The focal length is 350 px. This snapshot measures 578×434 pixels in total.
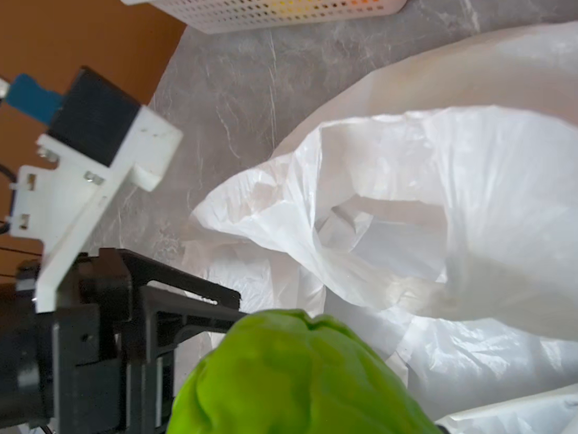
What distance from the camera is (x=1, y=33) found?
1.454 feet

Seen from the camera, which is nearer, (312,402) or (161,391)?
(312,402)

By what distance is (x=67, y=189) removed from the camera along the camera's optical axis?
152 millimetres

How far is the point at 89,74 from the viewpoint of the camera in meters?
0.148

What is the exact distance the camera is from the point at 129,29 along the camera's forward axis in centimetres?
53.2

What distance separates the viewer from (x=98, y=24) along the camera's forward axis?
1.659ft

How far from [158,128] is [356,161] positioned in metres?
0.087

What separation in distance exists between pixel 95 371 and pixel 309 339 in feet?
0.306

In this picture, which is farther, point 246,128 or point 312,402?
point 246,128

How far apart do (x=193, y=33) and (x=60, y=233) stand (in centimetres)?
44.3

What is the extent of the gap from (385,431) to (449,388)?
220mm

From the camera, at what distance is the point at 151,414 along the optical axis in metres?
0.136

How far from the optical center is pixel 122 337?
140mm

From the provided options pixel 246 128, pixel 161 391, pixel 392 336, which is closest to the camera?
pixel 161 391

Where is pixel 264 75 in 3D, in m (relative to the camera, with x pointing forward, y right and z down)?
(0.429, -0.027, -0.153)

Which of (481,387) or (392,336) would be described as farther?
(392,336)

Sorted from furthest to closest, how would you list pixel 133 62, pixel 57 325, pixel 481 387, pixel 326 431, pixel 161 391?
1. pixel 133 62
2. pixel 481 387
3. pixel 161 391
4. pixel 57 325
5. pixel 326 431

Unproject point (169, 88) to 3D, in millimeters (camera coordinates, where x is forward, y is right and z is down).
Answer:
(518, -165, -166)

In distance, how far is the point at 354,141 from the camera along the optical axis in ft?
0.430

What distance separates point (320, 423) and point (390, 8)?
0.370m

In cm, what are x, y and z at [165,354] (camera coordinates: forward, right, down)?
(14.3, -5.0, 5.3)

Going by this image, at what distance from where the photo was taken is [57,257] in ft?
0.467
